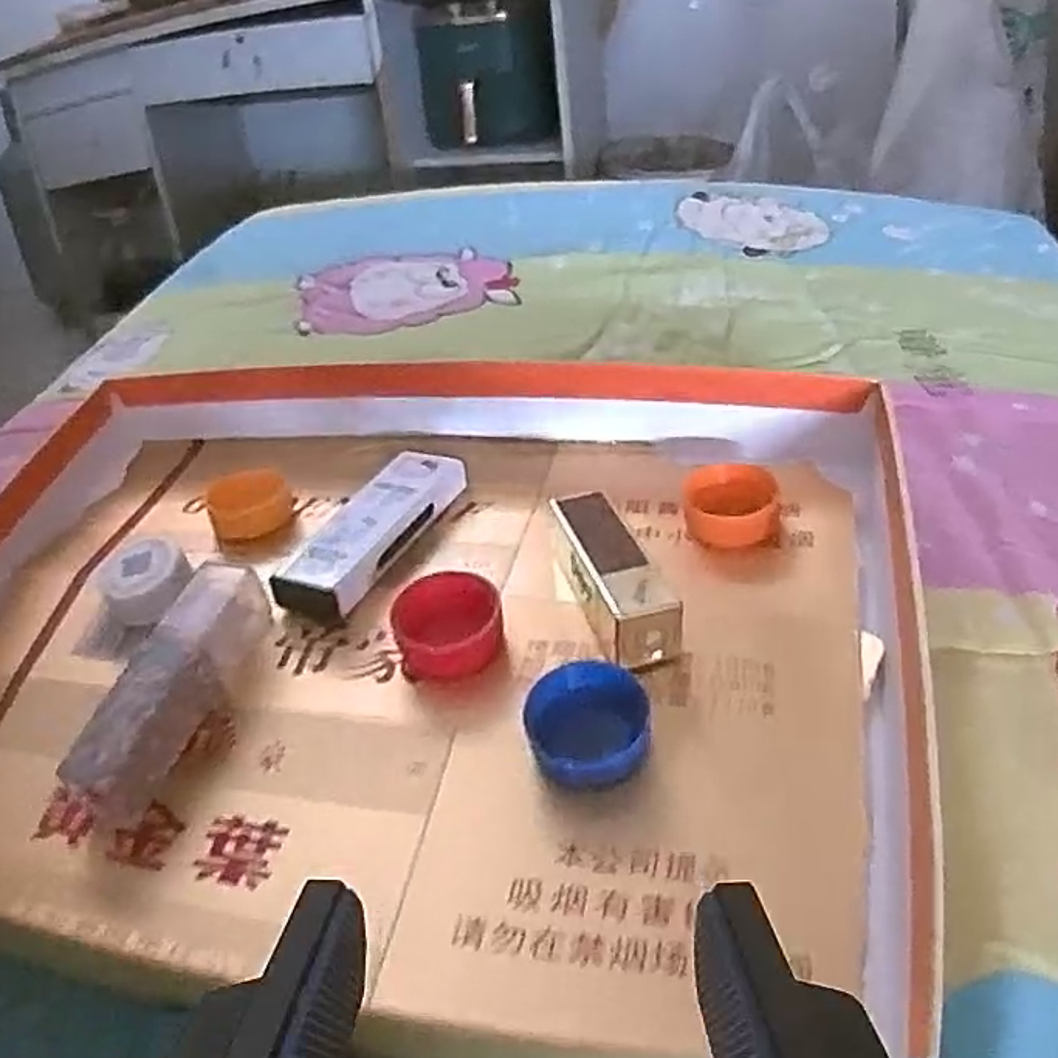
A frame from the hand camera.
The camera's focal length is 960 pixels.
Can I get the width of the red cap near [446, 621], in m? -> Around 0.030 m
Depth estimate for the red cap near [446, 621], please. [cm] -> Around 26.4 cm
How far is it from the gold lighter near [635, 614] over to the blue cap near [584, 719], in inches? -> Around 1.2 in
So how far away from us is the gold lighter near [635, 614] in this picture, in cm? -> Around 23.8 cm
